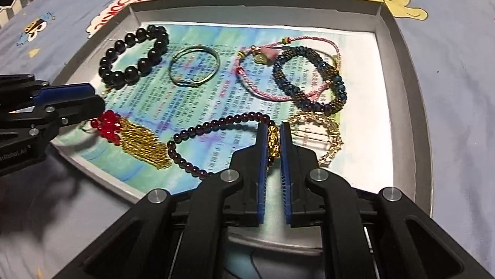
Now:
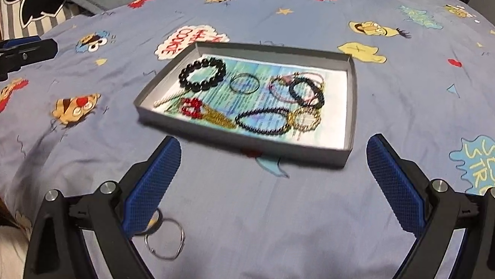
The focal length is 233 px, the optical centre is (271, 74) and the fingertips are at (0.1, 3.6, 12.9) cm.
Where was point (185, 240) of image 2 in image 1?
out of view
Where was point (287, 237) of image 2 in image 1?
out of view
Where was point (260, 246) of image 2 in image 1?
out of view
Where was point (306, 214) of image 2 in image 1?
out of view
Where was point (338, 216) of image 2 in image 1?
out of view
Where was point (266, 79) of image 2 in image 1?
[231, 55]
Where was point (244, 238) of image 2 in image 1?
out of view
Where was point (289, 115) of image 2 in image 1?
[273, 132]
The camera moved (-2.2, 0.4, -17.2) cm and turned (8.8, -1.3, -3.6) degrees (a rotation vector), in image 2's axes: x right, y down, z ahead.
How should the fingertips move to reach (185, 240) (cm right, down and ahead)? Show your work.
Match in image 1: out of view, so can't triangulate
Estimated depth ≈ 16.9 cm
Right of the camera ≈ -8.2 cm
Down from the camera ≈ 15.8 cm
From the fingertips = (right, down, depth) - fingertips = (-8.2, 15.8, 16.9) - (0.1, 3.6, 12.9) = (-8.3, 12.2, 4.0) cm
Would the fingertips close on that exact spot? no
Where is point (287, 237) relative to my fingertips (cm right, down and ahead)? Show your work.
Match in image 1: out of view, so can't triangulate
Estimated depth ≈ 17.1 cm
Right of the camera ≈ 1.5 cm
Down from the camera ≈ 14.7 cm
From the fingertips = (right, down, depth) - fingertips = (1.5, 14.7, 17.1) - (0.1, 3.6, 12.9) = (1.4, 11.1, 4.2) cm
Would the fingertips close on that exact spot? no
